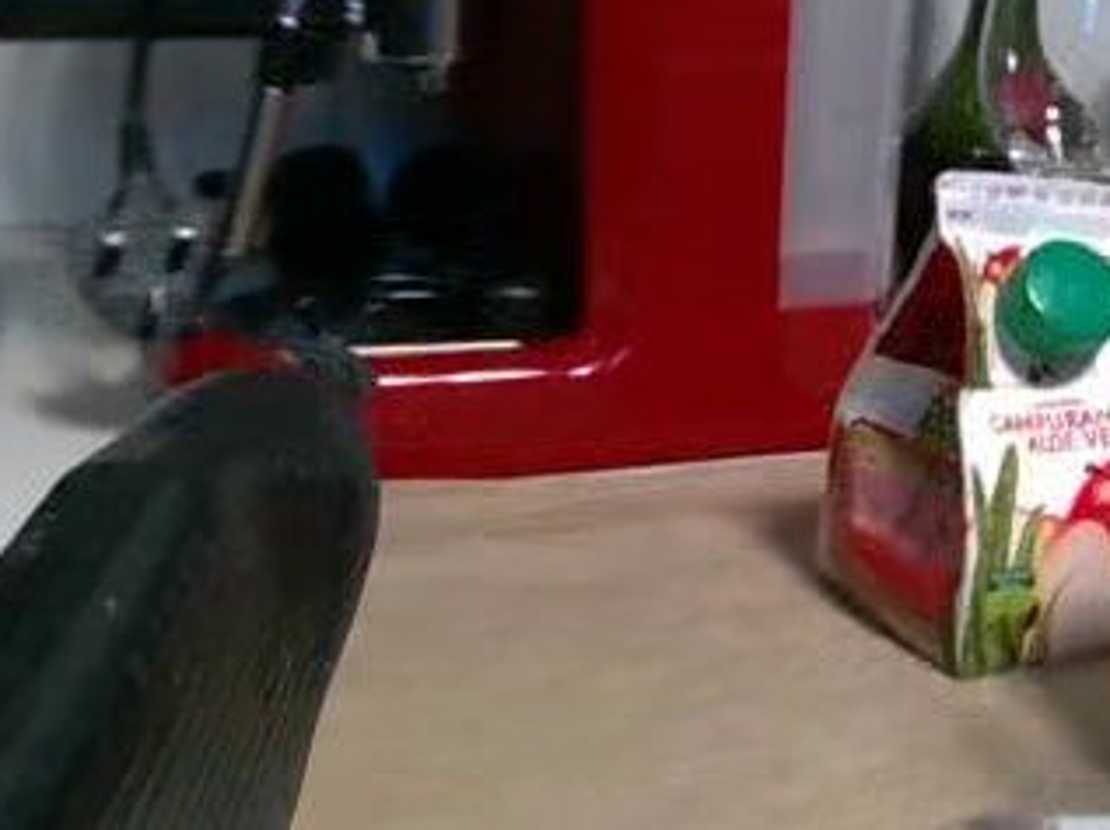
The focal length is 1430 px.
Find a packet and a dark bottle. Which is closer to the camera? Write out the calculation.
Packet: at (1024, 390), depth ~ 34.5 cm
Dark bottle: at (943, 138), depth ~ 64.0 cm
Compare the depths: 34.5 < 64.0
Closer to the camera: packet
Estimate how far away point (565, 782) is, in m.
0.288
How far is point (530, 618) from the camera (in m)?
0.359
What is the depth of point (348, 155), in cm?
62.4
